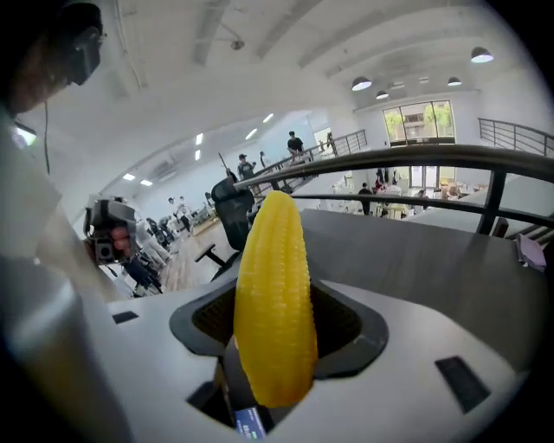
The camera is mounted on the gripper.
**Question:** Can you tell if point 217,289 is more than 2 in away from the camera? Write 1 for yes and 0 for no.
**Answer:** 1

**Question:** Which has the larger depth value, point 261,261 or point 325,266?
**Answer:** point 325,266

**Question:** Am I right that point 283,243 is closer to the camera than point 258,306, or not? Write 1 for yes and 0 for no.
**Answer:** 0

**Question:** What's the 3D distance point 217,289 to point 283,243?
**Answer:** 2.0 in

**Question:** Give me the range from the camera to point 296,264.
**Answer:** 3.3 in

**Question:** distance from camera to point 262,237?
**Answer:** 3.5 in

